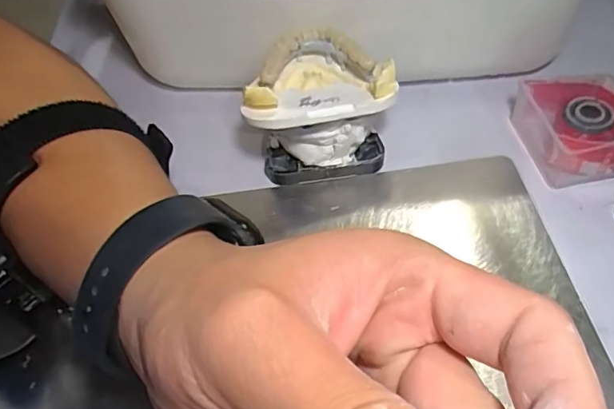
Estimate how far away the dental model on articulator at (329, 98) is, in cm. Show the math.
Edges: (242, 96), (397, 96)
True span ≈ 8.6 cm
Apparent span = 397 - 242 = 155 px
Focal length ≈ 490 px
Distance from the camera = focal length × true span / apparent span = 490 × 8.6 / 155 = 27.2 cm
